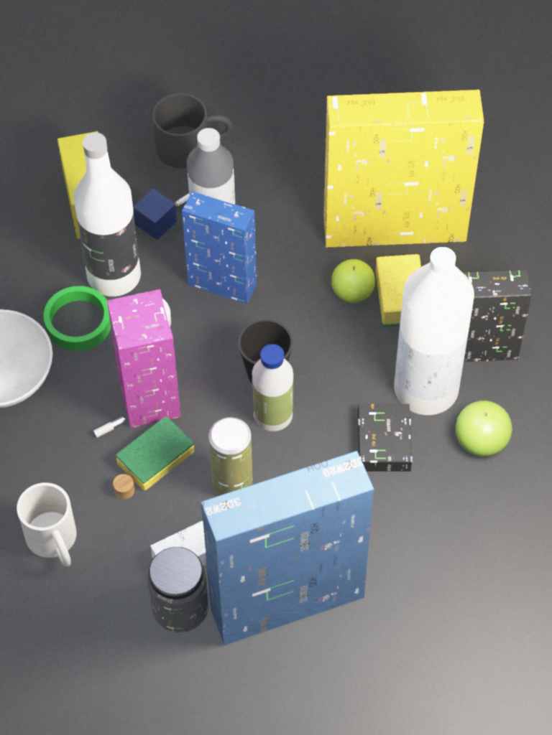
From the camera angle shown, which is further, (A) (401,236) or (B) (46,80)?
(B) (46,80)

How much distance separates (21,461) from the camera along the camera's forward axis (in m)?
2.416

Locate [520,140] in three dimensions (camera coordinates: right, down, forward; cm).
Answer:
(36.3, -33.8, 269.2)

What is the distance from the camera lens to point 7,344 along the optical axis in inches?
98.55

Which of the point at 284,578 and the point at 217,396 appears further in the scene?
the point at 217,396

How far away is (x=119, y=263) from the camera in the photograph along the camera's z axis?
8.167 ft

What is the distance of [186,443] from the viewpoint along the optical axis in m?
2.400

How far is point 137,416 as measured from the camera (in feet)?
7.942

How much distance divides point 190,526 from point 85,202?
448 millimetres

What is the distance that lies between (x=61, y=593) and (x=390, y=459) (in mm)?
462

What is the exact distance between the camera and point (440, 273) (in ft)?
7.253

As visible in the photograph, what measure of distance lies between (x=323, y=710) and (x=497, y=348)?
1.838ft

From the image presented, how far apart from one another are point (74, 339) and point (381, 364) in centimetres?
42.3

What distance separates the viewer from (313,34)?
280.1 cm

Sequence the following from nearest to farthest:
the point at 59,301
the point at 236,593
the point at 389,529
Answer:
the point at 236,593 → the point at 389,529 → the point at 59,301

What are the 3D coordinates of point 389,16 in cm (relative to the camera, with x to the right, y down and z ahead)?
(17.6, -54.6, 281.9)

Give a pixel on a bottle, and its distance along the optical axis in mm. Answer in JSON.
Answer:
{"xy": [106, 223], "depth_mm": 2403}

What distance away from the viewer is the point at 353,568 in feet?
7.283
